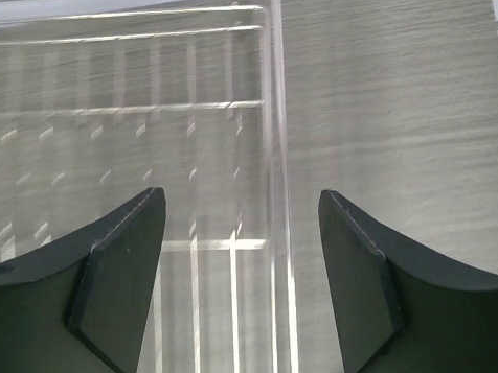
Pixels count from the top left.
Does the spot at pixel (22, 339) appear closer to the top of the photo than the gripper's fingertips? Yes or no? no
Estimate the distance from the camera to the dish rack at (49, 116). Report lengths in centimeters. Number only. 36.2
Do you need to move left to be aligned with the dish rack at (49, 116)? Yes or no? yes
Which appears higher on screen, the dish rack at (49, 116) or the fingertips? the dish rack at (49, 116)
